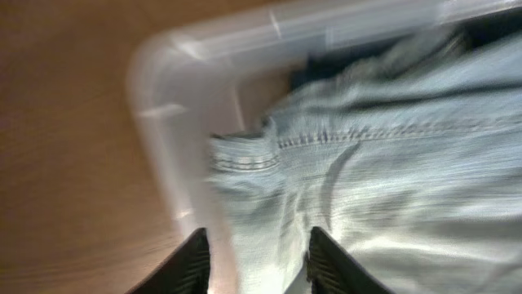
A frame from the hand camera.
What's the distance between the gripper's fingertips and the container located at <163, 106>? No need to be exact. Answer: about 218 mm
